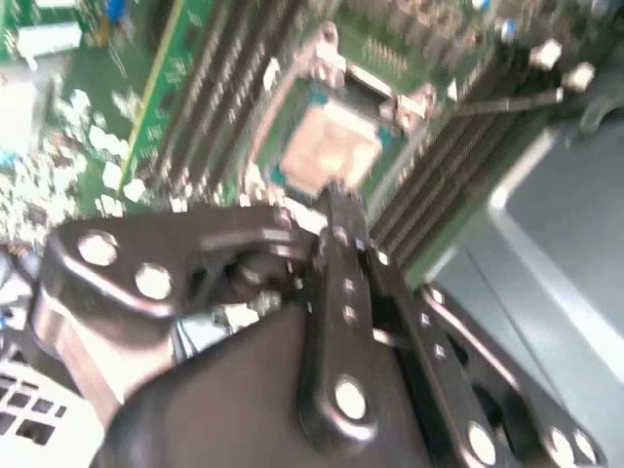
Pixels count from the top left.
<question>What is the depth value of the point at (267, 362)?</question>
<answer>0.068 metres.</answer>
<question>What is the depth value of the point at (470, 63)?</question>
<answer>0.180 metres.</answer>
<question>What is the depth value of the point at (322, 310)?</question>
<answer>0.080 metres.</answer>
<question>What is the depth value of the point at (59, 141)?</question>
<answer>0.199 metres.</answer>
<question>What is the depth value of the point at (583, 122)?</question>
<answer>0.178 metres.</answer>
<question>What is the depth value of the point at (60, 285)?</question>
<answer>0.062 metres.</answer>
